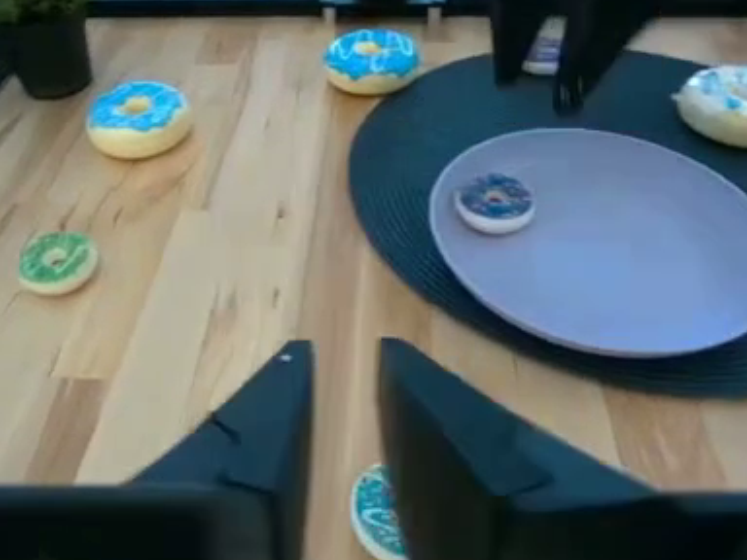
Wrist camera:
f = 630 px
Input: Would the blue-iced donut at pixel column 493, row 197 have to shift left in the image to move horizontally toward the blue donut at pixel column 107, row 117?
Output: Yes.
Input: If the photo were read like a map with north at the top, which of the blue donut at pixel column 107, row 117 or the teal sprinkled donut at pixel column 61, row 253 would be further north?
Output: The blue donut.
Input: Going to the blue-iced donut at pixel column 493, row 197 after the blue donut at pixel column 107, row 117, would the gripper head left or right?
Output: Right.
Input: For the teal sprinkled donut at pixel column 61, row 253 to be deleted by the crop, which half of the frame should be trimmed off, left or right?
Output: Left.
